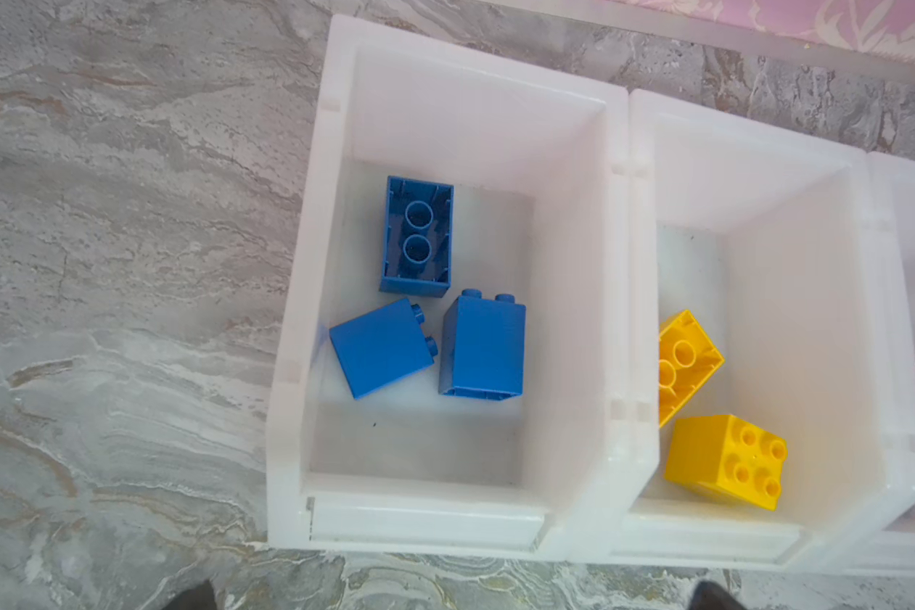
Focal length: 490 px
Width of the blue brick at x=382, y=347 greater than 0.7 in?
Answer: Yes
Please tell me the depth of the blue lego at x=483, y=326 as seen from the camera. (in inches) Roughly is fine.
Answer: 8 in
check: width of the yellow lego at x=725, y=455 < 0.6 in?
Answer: No
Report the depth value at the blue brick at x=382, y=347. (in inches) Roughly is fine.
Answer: 9 in
